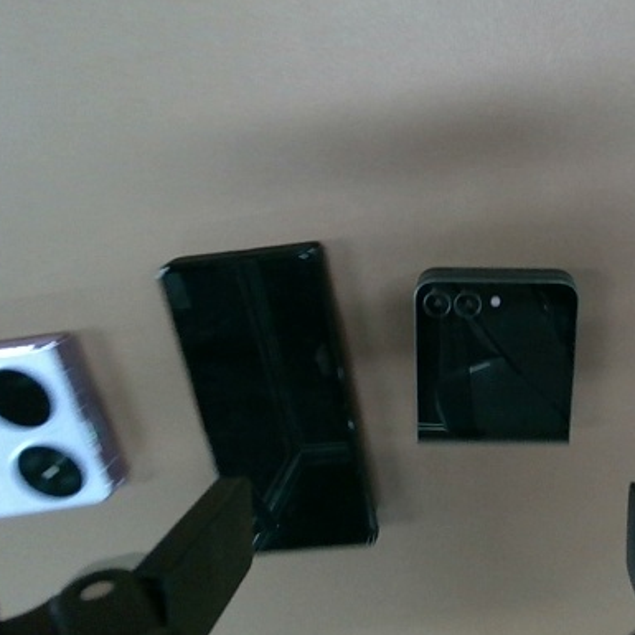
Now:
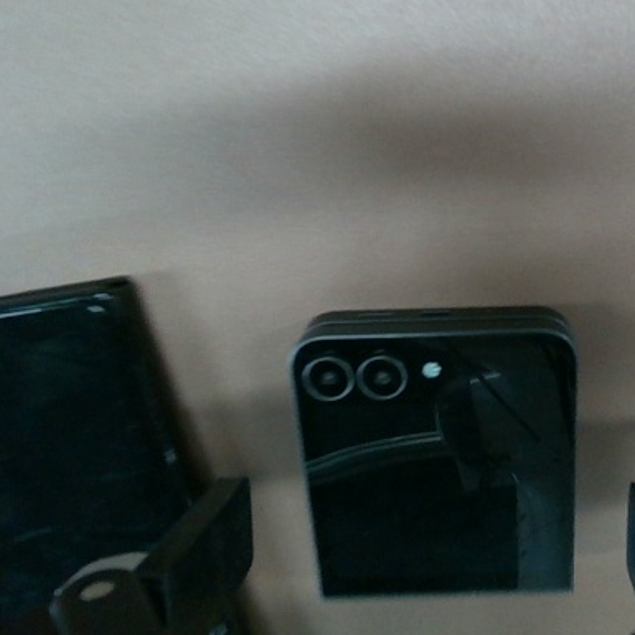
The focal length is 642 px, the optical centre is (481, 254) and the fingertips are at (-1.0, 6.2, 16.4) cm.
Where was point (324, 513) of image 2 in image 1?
[426, 378]
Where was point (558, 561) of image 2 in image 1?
[560, 422]
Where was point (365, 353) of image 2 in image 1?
[458, 290]
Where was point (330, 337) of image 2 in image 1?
[438, 280]
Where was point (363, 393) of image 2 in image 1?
[456, 313]
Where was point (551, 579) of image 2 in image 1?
[556, 434]
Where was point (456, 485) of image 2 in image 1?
[504, 371]
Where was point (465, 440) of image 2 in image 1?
[512, 339]
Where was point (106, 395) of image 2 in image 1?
[304, 308]
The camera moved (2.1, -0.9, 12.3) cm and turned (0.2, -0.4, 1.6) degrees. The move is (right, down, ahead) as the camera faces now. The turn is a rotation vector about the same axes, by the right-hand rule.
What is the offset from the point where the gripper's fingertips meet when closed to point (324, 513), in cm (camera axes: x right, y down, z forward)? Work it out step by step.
Match in image 1: (426, 378)
Lens distortion: small
With the camera's turn undone = (426, 378) rotated by (-0.2, 0.4, -1.6) degrees = (434, 382)
Shift in y = 382 - 513 = -131 px
Pixels from centre = 382 - 254 = 128 px
Depth = (focal length × move down - pixels from centre × move ahead) / shift = (642 × (-0.9) - 128 × 12.3) / (-131) = (-577.8 - 1574.4) / (-131) = -2152.2 / (-131) = 16.4 cm
Right of the camera = (x - centre x) × depth / focal length = (324 - 481) × 16.4 / 642 = -4.0 cm
Down from the camera = (y - centre y) × depth / focal length = (513 - 254) × 16.4 / 642 = 6.6 cm
Offset = (right, down, depth) - fingertips = (-4.0, 6.6, 16.4) - (-1.0, 6.2, 16.4) = (-3.0, 0.4, 0.0) cm
Between the fingers? maybe
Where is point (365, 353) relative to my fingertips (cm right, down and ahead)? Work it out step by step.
Match in image 1: (458, 290)
Lens distortion: small
With the camera's turn undone = (458, 290) rotated by (-0.2, 0.4, -1.6) degrees = (464, 293)
Shift in x = 464 - 365 = 99 px
Pixels from centre = 464 - 481 = -17 px
Depth = (focal length × move right - pixels from centre × move ahead) / shift = (642 × 2.1 - (-17) × 12.3) / 99 = (1348.2 - (-209.1)) / 99 = 1557.3 / 99 = 15.7 cm
Right of the camera = (x - centre x) × depth / focal length = (365 - 481) × 15.7 / 642 = -2.8 cm
Down from the camera = (y - centre y) × depth / focal length = (353 - 254) × 15.7 / 642 = 2.4 cm
Offset = (right, down, depth) - fingertips = (-2.8, 2.4, 15.7) - (-1.0, 6.2, 16.4) = (-1.8, -3.8, -0.7) cm
Between the fingers? no
